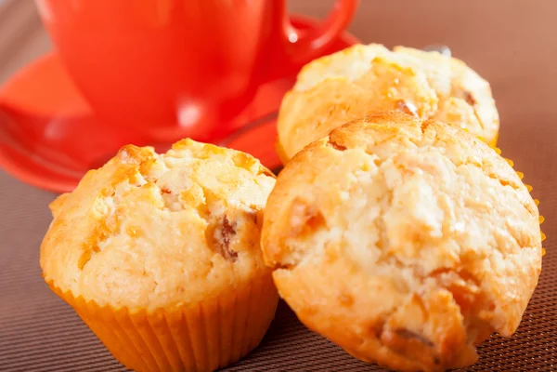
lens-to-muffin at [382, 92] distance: 28.7 cm.
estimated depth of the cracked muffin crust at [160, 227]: 25.6 cm.
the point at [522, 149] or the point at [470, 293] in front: The point at [470, 293].
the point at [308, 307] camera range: 23.4 cm.
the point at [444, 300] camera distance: 22.6 cm.
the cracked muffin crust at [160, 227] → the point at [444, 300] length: 8.3 cm.
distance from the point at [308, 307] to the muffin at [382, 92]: 8.5 cm.
